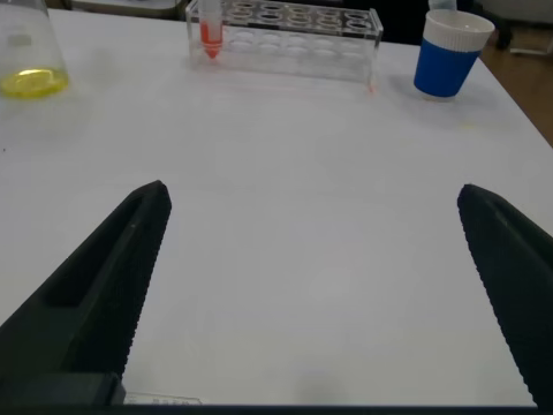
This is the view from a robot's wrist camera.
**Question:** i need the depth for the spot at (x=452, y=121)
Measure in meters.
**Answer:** approx. 0.448 meters

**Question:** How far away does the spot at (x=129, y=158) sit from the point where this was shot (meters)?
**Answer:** approx. 0.358 meters

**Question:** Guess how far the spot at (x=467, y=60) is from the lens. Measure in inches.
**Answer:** approx. 17.2 inches

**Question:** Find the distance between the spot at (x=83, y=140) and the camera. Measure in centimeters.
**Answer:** approx. 37.4 centimeters

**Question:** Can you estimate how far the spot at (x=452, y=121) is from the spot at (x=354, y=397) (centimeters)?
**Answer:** approx. 36.0 centimeters

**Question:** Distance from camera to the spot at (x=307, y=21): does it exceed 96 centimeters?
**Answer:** no

